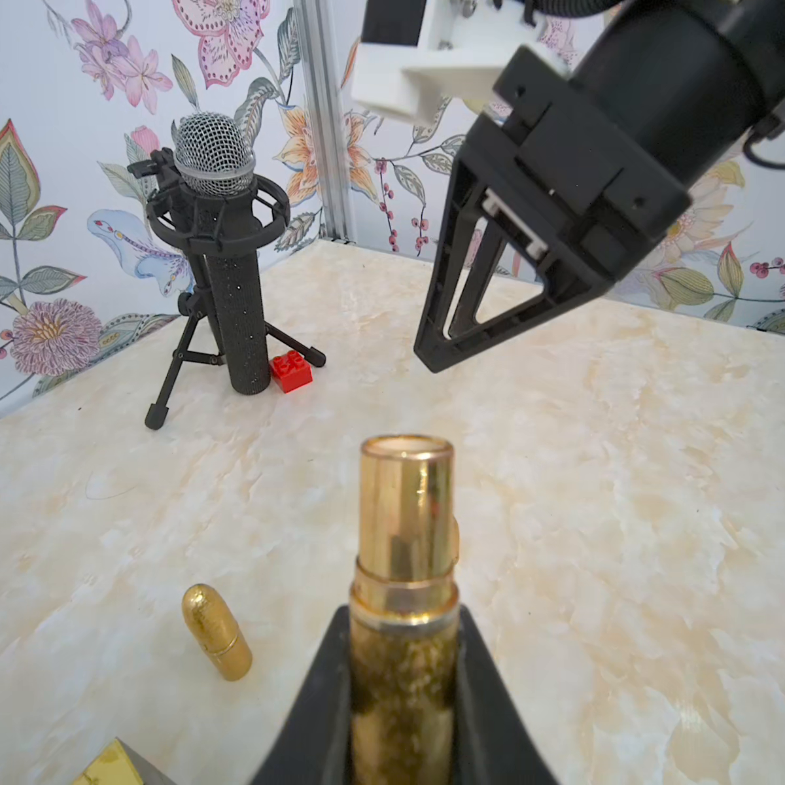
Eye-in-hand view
* **tip-to-shiny gold cylindrical lipstick tube at (405, 613) offset:** 0.000 meters right / 0.024 meters up / 0.014 meters back
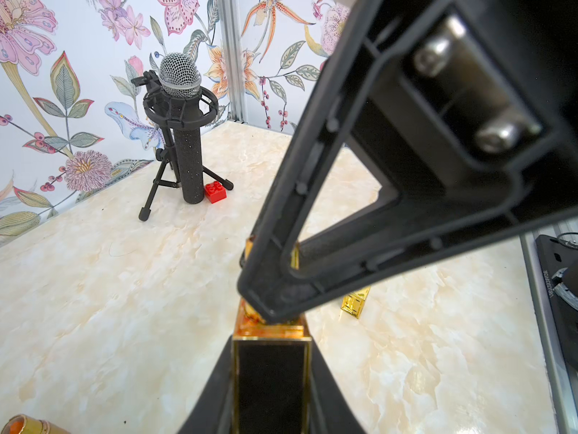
* **tip-to-tripod at (180, 123) offset:** 0.118 meters left / 0.040 meters up / 0.265 meters forward
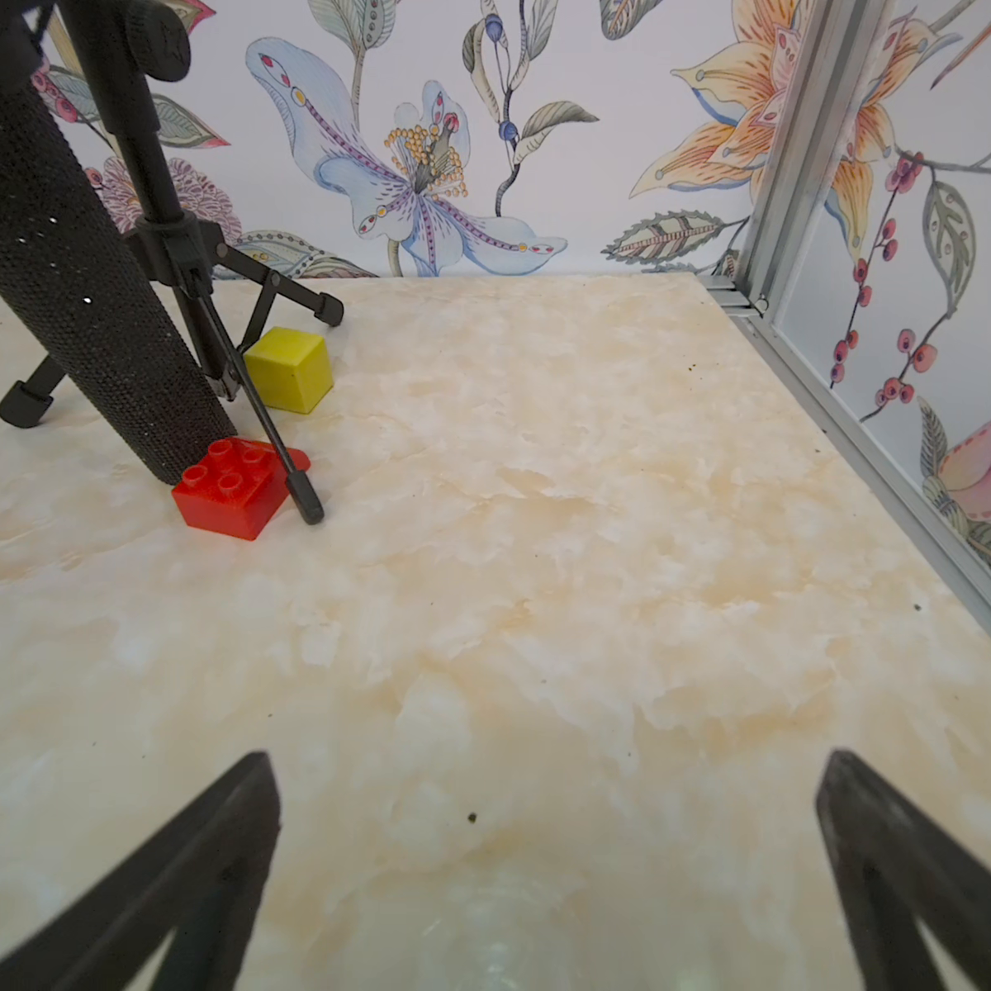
* **tip-to-microphone offset:** 0.153 meters left / 0.061 meters up / 0.113 meters forward
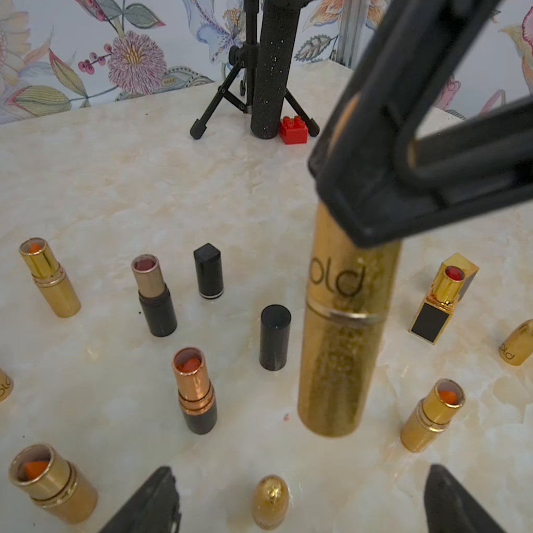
* **tip-to-tall gold glitter lipstick offset:** 0.008 meters right / 0.045 meters up / 0.004 meters forward
